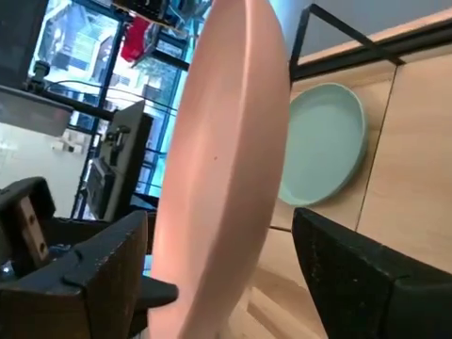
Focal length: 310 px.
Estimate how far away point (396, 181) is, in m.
0.302
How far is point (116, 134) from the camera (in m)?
1.142
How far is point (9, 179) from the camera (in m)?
2.979
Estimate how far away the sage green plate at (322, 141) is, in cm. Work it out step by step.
Real span ~ 17.6 cm
Edges: (318, 203), (333, 83)
Span in pixels = sqrt((333 - 318)**2 + (203 - 83)**2) = 121 px
Distance = focal length * real span / span in pixels = 310 * 17.6 / 121 = 45.1 cm
